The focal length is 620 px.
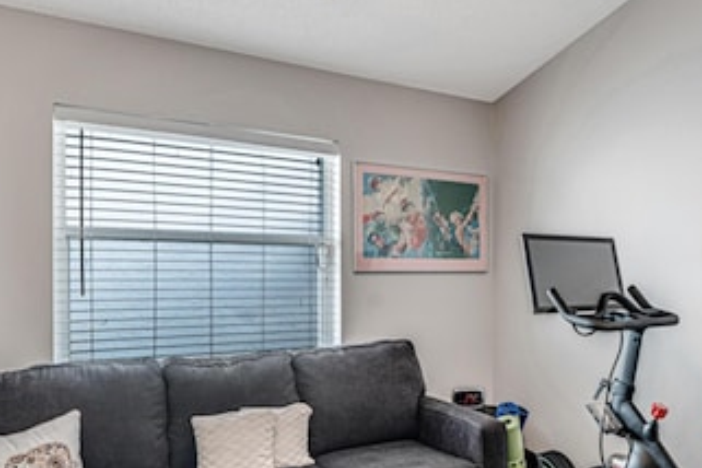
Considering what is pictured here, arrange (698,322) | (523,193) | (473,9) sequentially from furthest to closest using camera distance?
(523,193), (473,9), (698,322)

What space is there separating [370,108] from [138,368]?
1.92 metres

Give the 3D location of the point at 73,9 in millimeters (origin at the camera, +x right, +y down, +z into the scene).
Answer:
(-1188, -979, 3067)

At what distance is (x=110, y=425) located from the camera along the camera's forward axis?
2743 millimetres

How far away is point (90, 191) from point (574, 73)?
8.49ft

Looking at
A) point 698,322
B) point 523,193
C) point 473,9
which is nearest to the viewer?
point 698,322

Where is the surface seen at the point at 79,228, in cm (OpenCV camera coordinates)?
(-123, -1, 316)

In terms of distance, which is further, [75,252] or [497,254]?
[497,254]

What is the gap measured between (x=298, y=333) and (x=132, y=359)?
0.87 meters

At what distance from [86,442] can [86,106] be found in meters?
1.51

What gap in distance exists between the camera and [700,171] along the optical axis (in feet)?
8.73

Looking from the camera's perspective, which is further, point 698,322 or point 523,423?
point 523,423

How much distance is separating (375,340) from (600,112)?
1.82m

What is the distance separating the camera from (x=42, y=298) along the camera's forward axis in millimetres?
3041

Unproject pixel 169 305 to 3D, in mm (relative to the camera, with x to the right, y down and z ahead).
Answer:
(-883, 371, 3309)

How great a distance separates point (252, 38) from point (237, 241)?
3.42 feet

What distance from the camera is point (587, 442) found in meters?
3.24

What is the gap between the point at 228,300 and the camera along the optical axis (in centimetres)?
343

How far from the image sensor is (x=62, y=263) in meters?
3.12

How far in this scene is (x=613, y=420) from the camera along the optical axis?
243 cm

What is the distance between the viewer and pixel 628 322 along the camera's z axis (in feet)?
7.54

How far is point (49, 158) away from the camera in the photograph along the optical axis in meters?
3.08

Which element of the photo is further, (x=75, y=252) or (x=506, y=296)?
(x=506, y=296)
